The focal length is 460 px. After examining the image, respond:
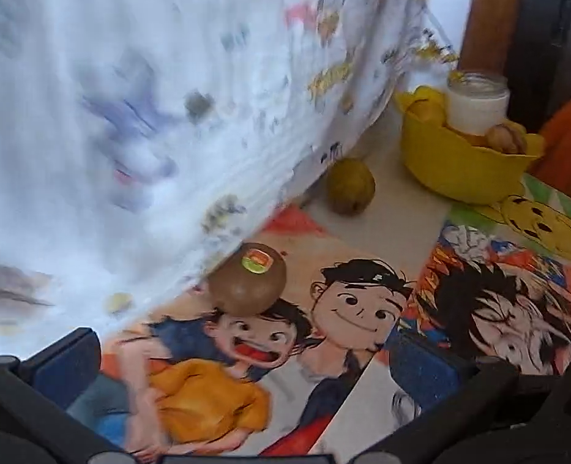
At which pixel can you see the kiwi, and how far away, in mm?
(249, 279), 319 mm

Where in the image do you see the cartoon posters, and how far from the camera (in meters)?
(338,318), 0.359 meters

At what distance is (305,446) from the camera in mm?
255

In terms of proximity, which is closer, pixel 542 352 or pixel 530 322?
pixel 542 352

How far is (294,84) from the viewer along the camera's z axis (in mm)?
275

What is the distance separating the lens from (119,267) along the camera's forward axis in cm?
20.8

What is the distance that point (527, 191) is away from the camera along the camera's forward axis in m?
0.63

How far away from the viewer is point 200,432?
9.82 inches

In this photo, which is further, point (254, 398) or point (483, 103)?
point (483, 103)

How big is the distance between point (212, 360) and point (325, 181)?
25.3 centimetres

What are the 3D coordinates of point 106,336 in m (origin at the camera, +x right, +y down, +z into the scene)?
(-0.096, 0.058, 0.229)

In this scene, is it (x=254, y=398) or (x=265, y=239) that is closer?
(x=254, y=398)

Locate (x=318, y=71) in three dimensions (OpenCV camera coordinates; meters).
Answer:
(0.024, -0.109, 0.297)

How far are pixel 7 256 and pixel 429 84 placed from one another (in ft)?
2.05

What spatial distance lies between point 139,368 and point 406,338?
0.20m

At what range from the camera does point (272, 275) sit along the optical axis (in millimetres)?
330

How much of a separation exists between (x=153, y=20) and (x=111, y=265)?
0.373 feet

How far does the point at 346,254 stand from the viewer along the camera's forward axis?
0.43 m

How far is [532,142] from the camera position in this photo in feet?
1.78
